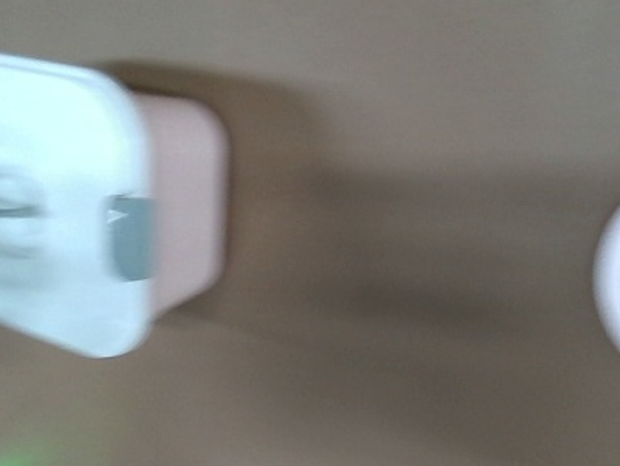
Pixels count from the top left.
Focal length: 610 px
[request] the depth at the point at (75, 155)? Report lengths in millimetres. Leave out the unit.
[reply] 489
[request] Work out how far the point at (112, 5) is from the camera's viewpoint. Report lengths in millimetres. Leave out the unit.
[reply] 646
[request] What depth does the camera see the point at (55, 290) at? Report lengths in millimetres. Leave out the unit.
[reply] 536
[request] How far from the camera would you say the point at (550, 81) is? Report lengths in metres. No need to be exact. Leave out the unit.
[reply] 0.45
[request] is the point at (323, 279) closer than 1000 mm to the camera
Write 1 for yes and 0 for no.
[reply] 1
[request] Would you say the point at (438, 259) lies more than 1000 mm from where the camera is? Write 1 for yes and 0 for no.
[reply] 0
